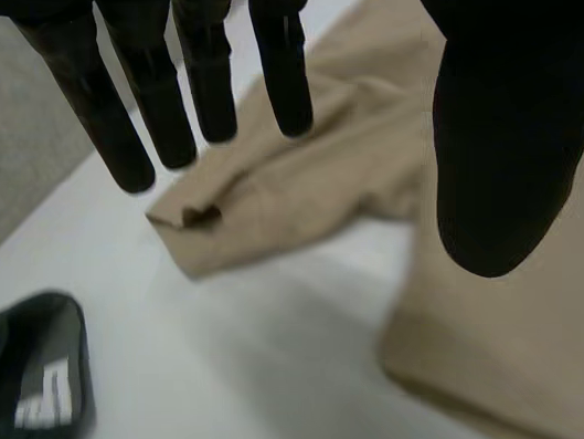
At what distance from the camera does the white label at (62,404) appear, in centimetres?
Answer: 27.2 cm
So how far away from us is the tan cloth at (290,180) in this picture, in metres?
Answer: 0.342 m
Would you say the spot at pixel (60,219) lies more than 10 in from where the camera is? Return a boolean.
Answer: true
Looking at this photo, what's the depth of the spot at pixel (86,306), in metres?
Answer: 0.370 m
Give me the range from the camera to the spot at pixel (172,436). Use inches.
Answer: 9.4 in
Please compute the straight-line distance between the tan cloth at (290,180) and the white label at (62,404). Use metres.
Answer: 0.223 m
